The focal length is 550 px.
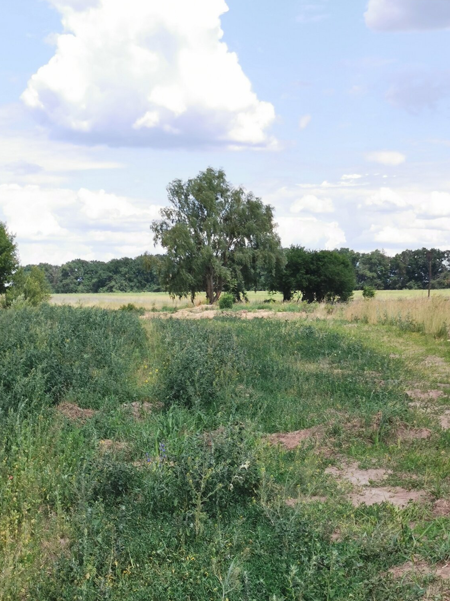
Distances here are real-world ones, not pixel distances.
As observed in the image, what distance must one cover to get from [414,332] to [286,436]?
449 inches

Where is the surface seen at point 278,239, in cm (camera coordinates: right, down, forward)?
(449, -515, 4644)

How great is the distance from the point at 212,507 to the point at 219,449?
0.62 meters

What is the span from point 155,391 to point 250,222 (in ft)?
124

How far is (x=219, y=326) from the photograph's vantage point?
1565cm

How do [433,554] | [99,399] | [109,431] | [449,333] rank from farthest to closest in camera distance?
[449,333]
[99,399]
[109,431]
[433,554]

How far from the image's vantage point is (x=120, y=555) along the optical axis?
3.96 m

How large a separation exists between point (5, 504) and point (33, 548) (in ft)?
2.57

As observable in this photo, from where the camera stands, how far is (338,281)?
46386 millimetres

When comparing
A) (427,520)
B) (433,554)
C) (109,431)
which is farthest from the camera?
(109,431)

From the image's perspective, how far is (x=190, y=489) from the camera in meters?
4.53

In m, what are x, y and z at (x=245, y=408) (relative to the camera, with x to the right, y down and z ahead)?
(0.29, 1.49, 7.59)

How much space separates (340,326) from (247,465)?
14.0 m

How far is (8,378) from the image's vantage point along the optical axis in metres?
7.89

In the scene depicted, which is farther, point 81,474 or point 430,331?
point 430,331

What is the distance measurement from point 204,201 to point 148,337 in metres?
33.1

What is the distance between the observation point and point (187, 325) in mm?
13737

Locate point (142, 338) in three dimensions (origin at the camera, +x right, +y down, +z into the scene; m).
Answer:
(-1.81, 0.85, 12.11)

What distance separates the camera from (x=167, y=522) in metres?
4.31

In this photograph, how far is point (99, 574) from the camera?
3.80 m

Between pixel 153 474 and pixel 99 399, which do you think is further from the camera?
pixel 99 399

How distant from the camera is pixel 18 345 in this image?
9.23 m

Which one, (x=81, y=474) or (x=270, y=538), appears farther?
(x=81, y=474)
